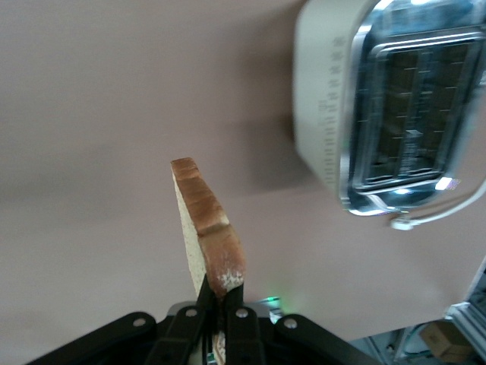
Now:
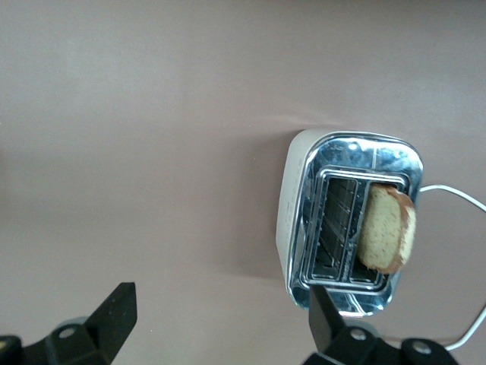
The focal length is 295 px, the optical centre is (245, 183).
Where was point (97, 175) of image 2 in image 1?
[59, 125]
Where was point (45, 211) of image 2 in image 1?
[14, 186]
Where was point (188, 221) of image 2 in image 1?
[192, 151]
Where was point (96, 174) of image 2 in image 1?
[58, 124]
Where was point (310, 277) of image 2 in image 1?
[364, 183]
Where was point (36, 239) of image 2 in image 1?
[18, 219]
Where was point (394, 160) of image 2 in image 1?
[472, 6]
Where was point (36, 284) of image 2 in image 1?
[43, 263]
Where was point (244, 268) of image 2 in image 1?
[265, 184]
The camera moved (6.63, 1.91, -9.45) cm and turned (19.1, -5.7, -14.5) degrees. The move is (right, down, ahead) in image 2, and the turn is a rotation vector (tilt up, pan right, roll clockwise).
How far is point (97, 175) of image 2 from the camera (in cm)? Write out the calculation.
In image 1: (59, 125)
Lens distortion: small
Corrected for the turn = (59, 125) rotated by (-19.1, 5.7, 14.5) degrees = (109, 186)
Parallax in x = 109 - 97 = 12 px
Pixels from centre = 109 - 245 = -136 px
Depth = (focal length × move right - pixels from centre × move ahead) / parallax = (295 × 6.63 - (-136) × (-9.45)) / 12 = (1955.85 - 1285.2) / 12 = 670.65 / 12 = 55.9 cm
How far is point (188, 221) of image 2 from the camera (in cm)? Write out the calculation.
In image 1: (192, 151)
Lens distortion: small
Corrected for the turn = (192, 151) rotated by (-19.1, 5.7, 14.5) degrees = (218, 241)
Parallax in x = 218 - 188 = 30 px
Pixels from centre = 218 - 245 = -27 px
Depth = (focal length × move right - pixels from centre × move ahead) / parallax = (295 × 6.63 - (-27) × (-9.45)) / 30 = (1955.85 - 255.15) / 30 = 1700.7 / 30 = 56.7 cm
